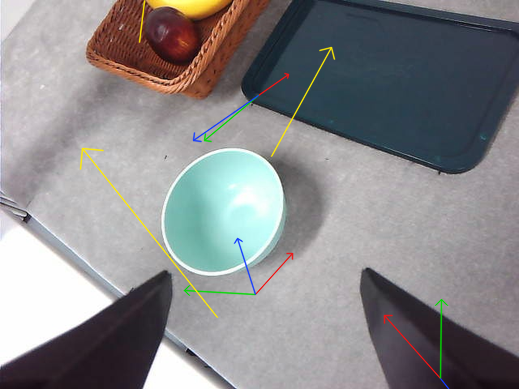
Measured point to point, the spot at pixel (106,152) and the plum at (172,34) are 17 centimetres apart.
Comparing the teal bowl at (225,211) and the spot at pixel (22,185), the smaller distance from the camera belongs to the teal bowl at (225,211).
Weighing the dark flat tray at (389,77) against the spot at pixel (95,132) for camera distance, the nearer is the dark flat tray at (389,77).
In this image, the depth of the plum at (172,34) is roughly 43 centimetres.
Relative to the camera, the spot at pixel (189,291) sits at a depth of 37 centimetres.
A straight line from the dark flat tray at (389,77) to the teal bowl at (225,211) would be 22 centimetres long.
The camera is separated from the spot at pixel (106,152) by 48 centimetres.
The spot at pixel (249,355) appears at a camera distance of 33 centimetres.
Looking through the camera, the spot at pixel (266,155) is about 40 centimetres away.
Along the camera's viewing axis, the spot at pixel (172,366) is 35 centimetres out.
